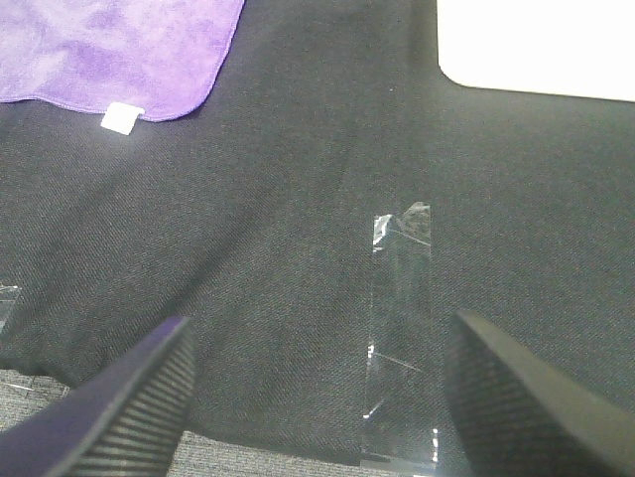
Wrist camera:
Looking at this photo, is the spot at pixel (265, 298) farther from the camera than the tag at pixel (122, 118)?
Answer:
no
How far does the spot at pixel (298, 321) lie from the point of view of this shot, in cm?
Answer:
34.8 centimeters
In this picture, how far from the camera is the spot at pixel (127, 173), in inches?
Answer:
16.4 inches
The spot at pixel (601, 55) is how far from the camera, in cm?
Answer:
49.5 centimeters
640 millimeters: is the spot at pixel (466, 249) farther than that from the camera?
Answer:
no
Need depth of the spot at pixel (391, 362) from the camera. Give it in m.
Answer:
0.333 meters
